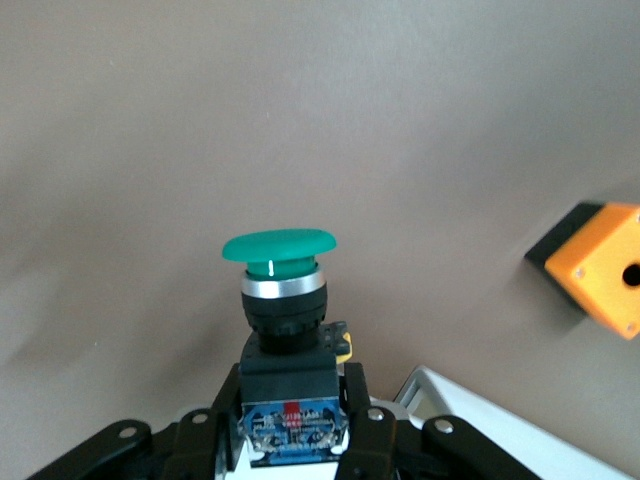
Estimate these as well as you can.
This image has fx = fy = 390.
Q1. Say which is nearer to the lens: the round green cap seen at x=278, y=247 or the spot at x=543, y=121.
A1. The round green cap seen at x=278, y=247

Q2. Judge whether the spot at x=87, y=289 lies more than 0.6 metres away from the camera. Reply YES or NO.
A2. NO

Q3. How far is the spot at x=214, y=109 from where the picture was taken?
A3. 0.316 metres

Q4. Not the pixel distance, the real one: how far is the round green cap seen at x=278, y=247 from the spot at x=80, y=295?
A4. 0.299 metres

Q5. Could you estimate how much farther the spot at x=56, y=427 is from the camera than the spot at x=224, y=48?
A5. 0.055 metres

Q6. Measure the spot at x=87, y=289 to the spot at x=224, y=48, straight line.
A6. 0.238 metres

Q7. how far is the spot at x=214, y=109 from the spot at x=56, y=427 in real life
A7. 0.331 metres

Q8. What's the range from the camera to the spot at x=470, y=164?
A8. 0.333 metres

